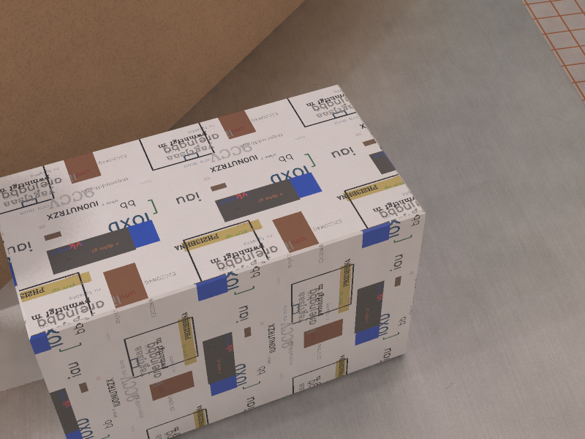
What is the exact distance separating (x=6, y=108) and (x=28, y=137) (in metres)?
0.019

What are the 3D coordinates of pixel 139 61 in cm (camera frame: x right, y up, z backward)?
(-6.5, 6.7, -39.9)

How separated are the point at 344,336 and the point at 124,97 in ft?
0.480

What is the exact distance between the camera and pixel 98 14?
363mm

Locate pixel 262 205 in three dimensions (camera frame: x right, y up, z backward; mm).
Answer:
(-9, 4, -300)

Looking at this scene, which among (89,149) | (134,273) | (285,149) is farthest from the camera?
(89,149)

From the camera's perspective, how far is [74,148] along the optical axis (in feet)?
1.261

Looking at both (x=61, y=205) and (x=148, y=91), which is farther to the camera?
(x=148, y=91)

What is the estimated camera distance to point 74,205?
30.1 centimetres

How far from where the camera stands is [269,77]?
467 mm

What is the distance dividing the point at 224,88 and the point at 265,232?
0.184 m

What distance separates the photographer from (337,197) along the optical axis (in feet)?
0.990

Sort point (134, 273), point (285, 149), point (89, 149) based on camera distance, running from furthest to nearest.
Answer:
point (89, 149) → point (285, 149) → point (134, 273)

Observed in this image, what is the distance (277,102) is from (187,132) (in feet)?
0.112

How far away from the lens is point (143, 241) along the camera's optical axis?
0.952 ft

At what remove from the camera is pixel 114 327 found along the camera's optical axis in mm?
278

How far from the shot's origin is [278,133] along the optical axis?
1.057 ft

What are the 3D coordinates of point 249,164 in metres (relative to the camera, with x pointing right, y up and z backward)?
(-0.014, 0.018, -0.312)

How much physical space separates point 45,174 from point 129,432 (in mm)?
92

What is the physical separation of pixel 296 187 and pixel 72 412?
10.1cm

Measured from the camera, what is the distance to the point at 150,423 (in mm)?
322

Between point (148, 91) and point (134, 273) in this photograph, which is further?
point (148, 91)

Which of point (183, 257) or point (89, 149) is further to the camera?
point (89, 149)
